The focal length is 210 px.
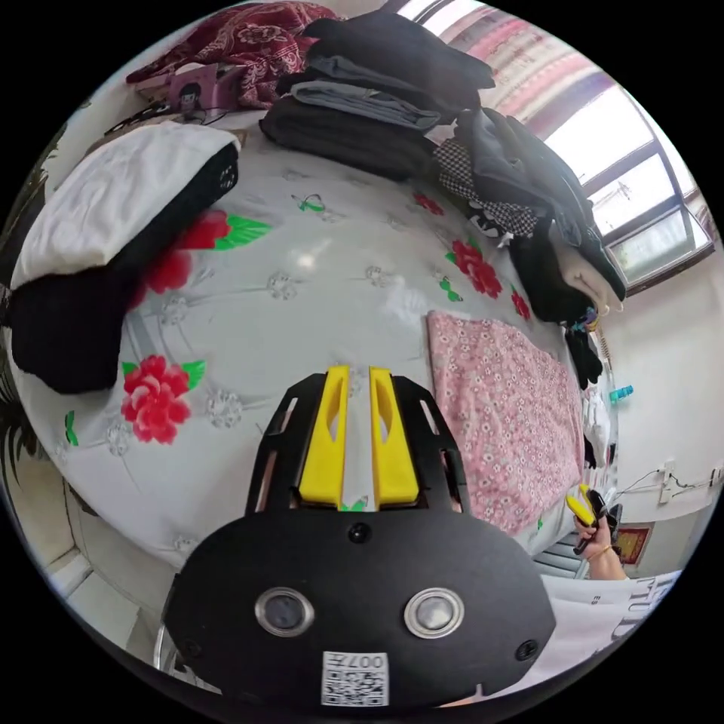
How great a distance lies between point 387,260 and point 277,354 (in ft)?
0.646

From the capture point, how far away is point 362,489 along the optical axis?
0.624 feet

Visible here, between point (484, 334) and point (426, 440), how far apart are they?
0.889 ft

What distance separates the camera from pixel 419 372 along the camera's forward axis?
249 mm

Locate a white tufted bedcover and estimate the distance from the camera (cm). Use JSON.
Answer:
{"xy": [317, 286], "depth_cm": 22.3}

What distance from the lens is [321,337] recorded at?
0.212 metres

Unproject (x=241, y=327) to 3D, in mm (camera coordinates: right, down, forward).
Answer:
(-117, -39, 183)

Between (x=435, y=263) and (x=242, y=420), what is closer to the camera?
(x=242, y=420)

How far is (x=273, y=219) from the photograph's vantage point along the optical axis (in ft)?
0.722

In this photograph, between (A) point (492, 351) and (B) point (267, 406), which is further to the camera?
(A) point (492, 351)

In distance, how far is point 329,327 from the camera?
0.218m

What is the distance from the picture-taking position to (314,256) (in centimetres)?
23.1

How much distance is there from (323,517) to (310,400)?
0.054m

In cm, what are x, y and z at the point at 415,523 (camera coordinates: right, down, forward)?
(1.4, 4.2, 4.8)

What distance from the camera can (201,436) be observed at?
14.7 cm

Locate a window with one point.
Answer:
[640, 196]

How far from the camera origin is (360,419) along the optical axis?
0.682ft

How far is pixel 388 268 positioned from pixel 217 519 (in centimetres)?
34.2
